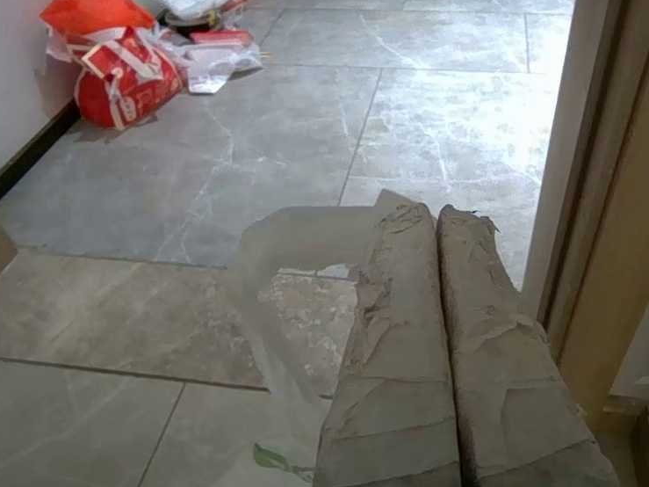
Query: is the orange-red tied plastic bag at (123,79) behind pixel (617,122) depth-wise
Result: Yes
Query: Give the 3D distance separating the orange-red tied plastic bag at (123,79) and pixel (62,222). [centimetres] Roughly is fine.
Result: 39
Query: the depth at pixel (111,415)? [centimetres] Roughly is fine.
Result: 90
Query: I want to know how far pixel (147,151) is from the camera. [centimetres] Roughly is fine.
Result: 143
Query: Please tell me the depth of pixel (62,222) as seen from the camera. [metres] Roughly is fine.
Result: 1.26
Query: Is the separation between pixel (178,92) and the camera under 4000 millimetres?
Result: Yes
